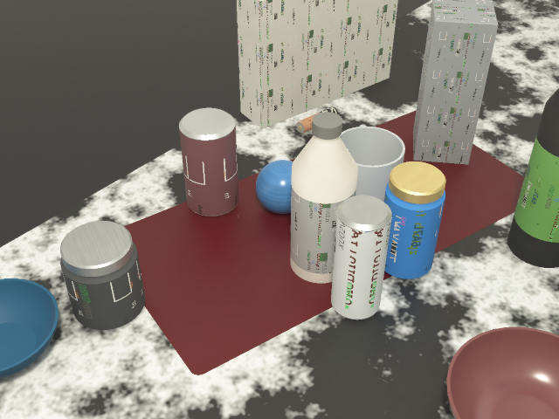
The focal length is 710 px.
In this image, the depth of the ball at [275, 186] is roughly 85 centimeters.
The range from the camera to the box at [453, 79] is 89 centimeters.
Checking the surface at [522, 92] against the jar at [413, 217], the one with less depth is the jar at [413, 217].
